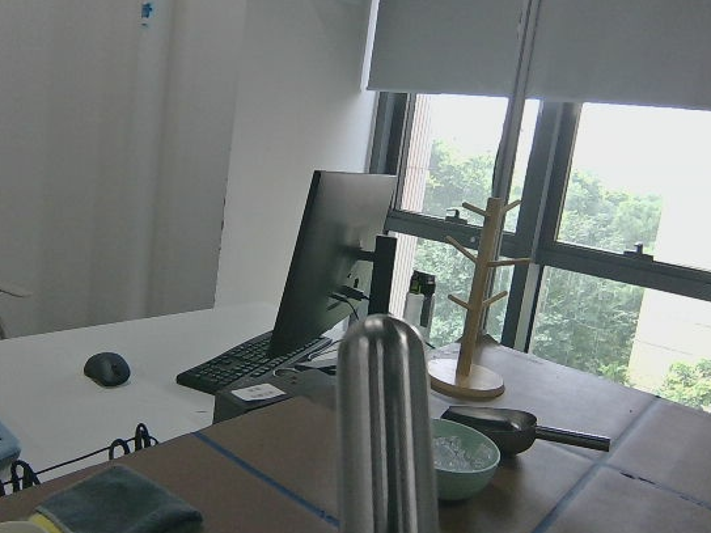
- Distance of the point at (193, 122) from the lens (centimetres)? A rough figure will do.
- 248 centimetres
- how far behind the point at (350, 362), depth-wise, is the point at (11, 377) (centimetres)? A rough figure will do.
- 97 centimetres
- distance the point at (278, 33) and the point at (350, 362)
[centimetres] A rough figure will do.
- 256 centimetres
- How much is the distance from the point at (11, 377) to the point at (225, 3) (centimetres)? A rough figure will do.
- 174 centimetres
